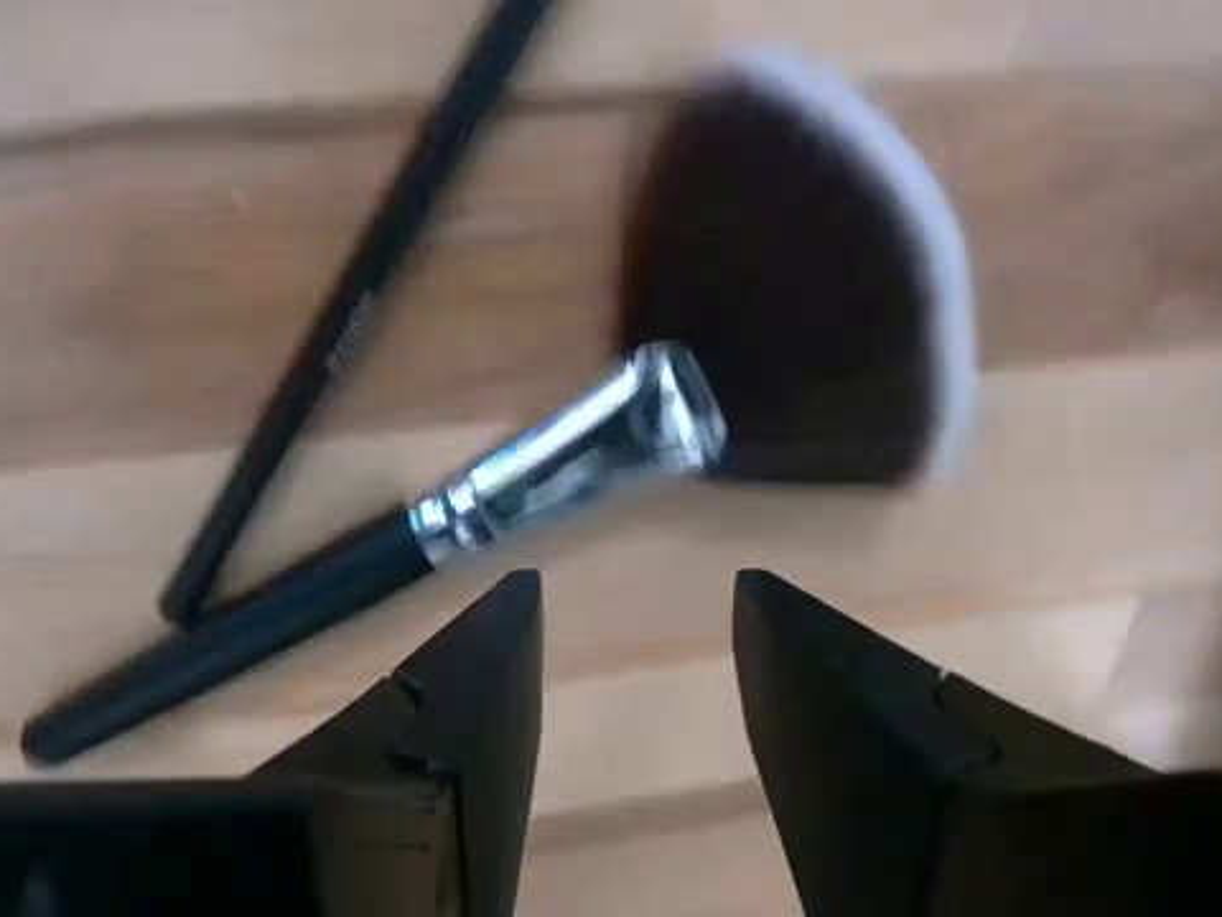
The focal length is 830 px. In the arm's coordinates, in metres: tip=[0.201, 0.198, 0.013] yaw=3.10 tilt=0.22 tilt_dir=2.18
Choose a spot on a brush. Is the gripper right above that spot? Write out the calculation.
Brush: at (793, 227)
Spot straight below the gripper: (615, 494)
Offset right in the image ~ 0.022 m
Offset up in the image ~ 0.041 m
Image right, in the arm's axes = (cos(yaw), sin(yaw)) = (cos(3.10), sin(3.10)) = (-0.999, 0.042)
Image up, in the arm's axes = (-sin(yaw), cos(yaw)) = (-0.042, -0.999)
Move = offset right * image right + offset up * image up = 0.022 * (-0.999, 0.042) + 0.041 * (-0.042, -0.999) = (-0.024, -0.040) m
Goal = tip + move = (0.201, 0.198) + (-0.024, -0.040) = (0.177, 0.158) m
Length of the move = sqrt((-0.024)**2 + (-0.040)**2) = 0.047 m
Lined up (within 0.02 m)? 0.047 >= 0.02, so no
